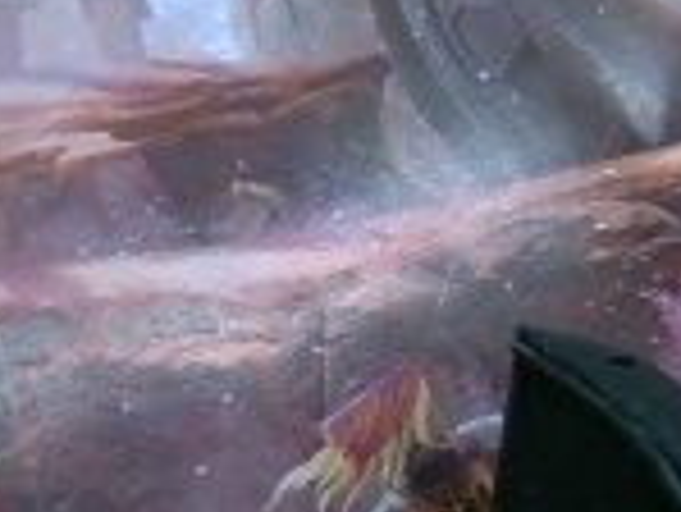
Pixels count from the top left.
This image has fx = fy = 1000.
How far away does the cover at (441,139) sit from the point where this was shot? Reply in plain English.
Approximately 13.1 cm.

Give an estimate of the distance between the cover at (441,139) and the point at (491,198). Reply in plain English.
Best guess: 1.0 cm.

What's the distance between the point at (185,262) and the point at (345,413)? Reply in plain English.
That's roughly 2.4 cm.

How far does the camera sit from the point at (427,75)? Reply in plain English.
Around 13.7 cm.

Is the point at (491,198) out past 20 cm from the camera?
no

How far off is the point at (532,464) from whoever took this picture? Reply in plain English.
Roughly 9.3 cm.

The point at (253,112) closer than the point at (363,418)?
no

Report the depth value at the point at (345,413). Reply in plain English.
It's roughly 10.4 cm from the lens.

